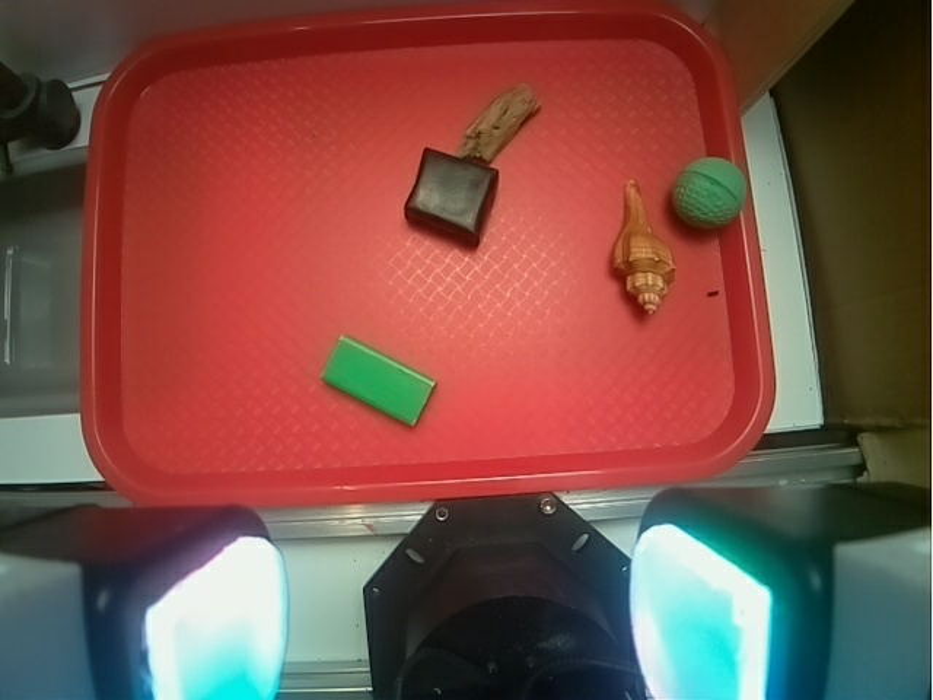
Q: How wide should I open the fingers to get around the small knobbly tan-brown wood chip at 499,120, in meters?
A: 0.024 m
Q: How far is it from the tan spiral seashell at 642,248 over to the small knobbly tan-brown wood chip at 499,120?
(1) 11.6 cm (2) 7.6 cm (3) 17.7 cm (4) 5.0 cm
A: 1
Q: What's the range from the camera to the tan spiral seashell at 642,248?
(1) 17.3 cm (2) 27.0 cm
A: 2
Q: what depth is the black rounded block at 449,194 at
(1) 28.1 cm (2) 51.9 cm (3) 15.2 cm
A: 1
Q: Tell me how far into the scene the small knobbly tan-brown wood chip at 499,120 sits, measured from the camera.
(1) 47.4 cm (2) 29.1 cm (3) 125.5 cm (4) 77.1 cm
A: 2
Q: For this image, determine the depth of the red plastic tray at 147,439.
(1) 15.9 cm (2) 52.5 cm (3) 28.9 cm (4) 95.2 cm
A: 3
